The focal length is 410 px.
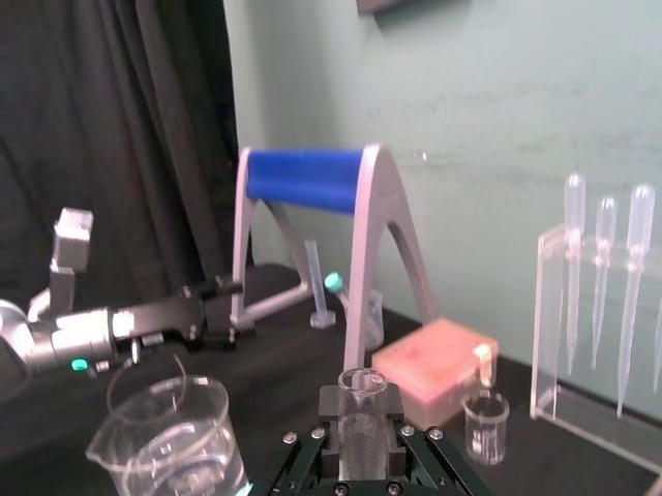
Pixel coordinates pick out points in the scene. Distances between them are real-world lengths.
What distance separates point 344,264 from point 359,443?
1.057 metres

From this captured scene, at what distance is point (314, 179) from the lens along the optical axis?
1.621 ft

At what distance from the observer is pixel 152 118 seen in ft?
3.275

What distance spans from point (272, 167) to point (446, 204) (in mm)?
417

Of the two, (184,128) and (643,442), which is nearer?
(643,442)

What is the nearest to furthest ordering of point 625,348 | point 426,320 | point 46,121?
1. point 625,348
2. point 426,320
3. point 46,121

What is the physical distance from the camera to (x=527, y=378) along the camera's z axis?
460 mm

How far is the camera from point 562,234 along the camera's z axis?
1.180 ft

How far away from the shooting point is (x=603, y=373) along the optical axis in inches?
25.19

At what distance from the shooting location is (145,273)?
1.173m

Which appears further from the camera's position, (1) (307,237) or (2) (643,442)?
(1) (307,237)

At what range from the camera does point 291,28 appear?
3.483 ft

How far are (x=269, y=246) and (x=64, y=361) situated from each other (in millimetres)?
1161

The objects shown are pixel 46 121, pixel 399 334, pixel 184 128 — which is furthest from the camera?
pixel 46 121

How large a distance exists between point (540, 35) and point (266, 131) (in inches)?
35.73

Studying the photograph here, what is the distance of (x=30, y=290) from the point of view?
1.118 m

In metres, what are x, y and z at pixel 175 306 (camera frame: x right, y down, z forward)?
(-0.183, 0.060, 0.466)

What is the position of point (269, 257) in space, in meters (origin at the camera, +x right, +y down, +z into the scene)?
(-0.256, 0.013, 1.593)

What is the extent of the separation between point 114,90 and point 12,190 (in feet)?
1.223

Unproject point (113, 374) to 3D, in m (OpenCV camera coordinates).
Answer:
(-0.320, 0.173, 0.583)

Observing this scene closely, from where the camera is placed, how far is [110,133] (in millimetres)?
1067

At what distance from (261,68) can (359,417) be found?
1.282 meters
